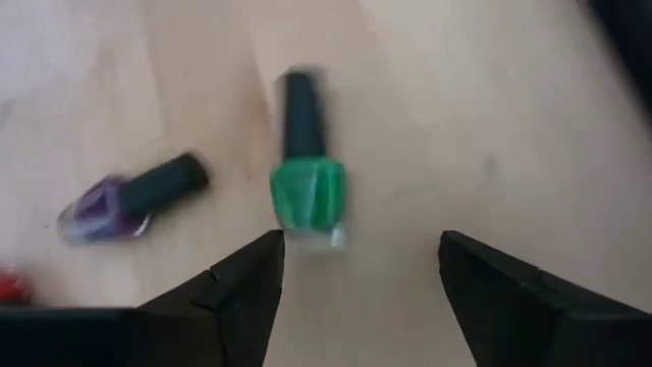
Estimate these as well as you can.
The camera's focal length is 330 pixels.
**Question:** If the arm must stay on the far side of the purple bottle at (109, 214) from the green bottle at (309, 177), which side of the purple bottle at (109, 214) should it be on, right or left?
**Answer:** Left

**Question:** If you cut out the green bottle at (309, 177) and the purple bottle at (109, 214) and pasted them in a row reversing their left-to-right order, which would be leftmost, the purple bottle at (109, 214) or the green bottle at (309, 177)?
**Answer:** The green bottle

